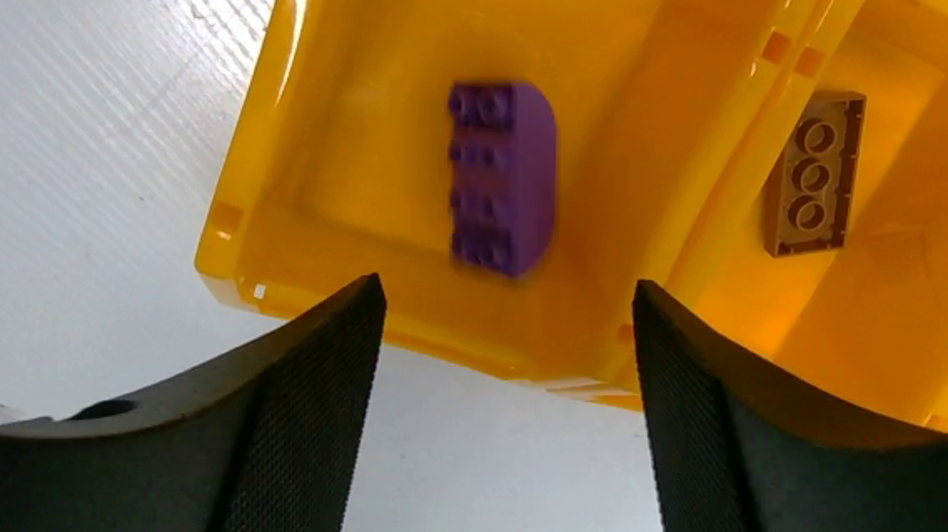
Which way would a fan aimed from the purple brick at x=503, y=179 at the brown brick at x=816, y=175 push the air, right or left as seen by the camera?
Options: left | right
right
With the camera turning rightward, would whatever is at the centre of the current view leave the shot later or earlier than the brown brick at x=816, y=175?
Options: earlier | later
earlier
